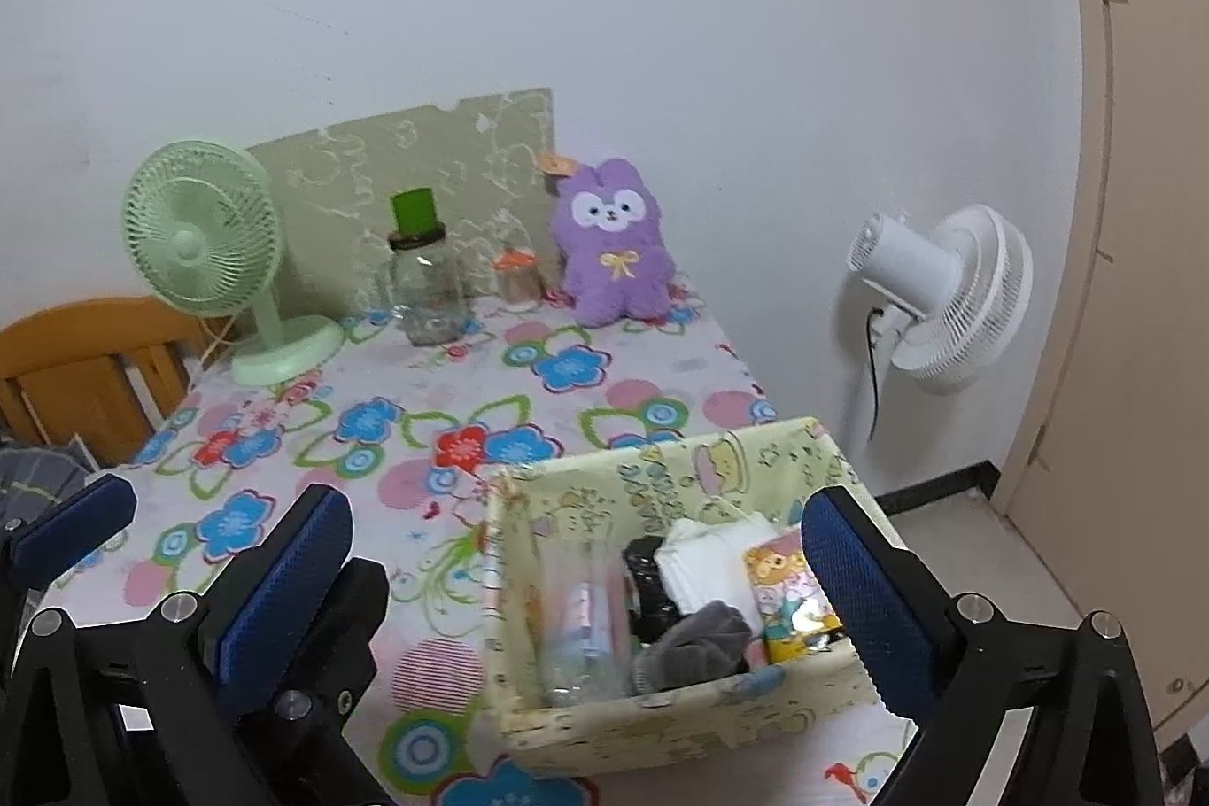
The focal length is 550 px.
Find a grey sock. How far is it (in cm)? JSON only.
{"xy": [694, 640], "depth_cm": 20.1}
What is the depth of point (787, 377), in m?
0.895
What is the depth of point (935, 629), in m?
0.058
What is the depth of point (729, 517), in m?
0.317
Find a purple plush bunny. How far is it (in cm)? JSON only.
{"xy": [614, 242], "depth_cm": 63.7}
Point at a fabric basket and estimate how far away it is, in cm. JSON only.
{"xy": [668, 729], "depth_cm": 17.4}
